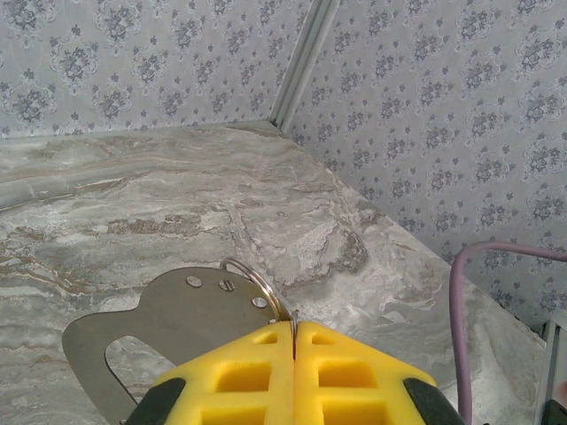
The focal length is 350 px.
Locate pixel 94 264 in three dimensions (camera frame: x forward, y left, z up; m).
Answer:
(0.376, 0.211, -0.056)

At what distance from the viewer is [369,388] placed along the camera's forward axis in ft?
0.210

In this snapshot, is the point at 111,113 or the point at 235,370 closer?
the point at 235,370

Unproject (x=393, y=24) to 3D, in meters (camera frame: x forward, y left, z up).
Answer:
(0.695, -0.214, 0.381)

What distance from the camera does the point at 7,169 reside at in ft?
1.420

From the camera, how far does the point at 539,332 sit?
25.21 inches

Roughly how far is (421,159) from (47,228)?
0.658 m

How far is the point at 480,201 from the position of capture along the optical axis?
2.198 ft

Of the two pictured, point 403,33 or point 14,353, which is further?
point 403,33

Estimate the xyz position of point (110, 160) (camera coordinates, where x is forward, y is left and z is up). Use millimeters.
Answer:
(519, 267, 79)

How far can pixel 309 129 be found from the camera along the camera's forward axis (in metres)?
0.883

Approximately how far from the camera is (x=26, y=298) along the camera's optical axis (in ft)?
1.056

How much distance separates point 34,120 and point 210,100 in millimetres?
323

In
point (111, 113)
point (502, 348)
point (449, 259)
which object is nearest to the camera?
point (502, 348)

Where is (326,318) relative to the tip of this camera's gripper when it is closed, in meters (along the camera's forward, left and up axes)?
(0.347, -0.048, -0.098)

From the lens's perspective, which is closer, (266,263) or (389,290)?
(266,263)

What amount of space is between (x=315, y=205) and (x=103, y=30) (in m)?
0.429

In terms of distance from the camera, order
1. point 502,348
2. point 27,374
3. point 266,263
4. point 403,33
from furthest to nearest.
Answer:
point 403,33
point 502,348
point 266,263
point 27,374

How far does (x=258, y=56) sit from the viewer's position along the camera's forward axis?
29.44 inches

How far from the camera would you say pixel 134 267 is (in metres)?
0.392

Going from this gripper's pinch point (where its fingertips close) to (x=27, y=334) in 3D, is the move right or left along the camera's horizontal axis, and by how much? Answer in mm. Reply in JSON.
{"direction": "left", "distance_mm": 228}

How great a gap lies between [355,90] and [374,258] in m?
0.404

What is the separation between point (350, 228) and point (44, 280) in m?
0.450

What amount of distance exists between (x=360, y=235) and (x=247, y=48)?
44.6 centimetres

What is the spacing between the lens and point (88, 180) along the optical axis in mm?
470

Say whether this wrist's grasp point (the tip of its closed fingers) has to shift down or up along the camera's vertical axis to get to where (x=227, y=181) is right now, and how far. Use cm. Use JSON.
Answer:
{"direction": "up", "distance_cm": 8.9}

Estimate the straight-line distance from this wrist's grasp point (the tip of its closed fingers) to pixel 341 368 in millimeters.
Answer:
24
